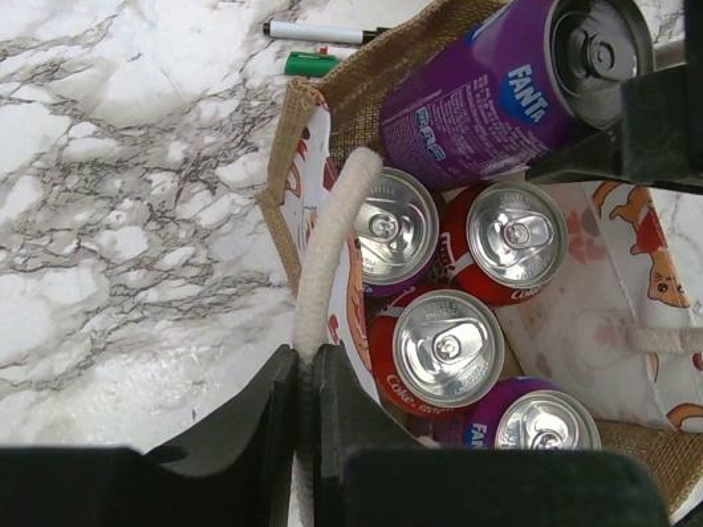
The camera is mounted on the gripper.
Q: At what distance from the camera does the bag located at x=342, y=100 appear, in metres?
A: Close to 0.235m.
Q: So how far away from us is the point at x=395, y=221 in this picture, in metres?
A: 0.244m, roughly.
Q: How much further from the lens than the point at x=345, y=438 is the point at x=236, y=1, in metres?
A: Something like 0.298m.
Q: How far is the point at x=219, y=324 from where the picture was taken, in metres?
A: Estimated at 0.330m.
